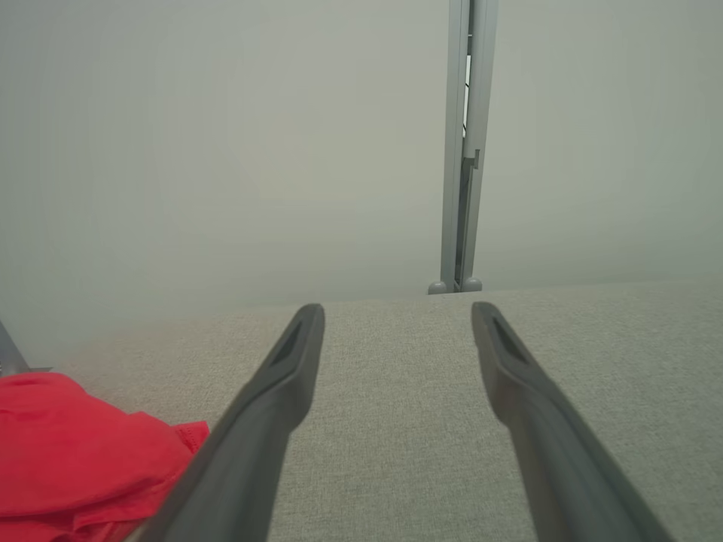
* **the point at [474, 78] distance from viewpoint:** 61.6 cm
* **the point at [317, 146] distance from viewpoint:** 66.6 cm
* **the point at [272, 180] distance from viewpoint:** 69.4 cm
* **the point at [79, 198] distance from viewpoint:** 71.8 cm
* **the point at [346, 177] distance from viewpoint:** 68.6 cm
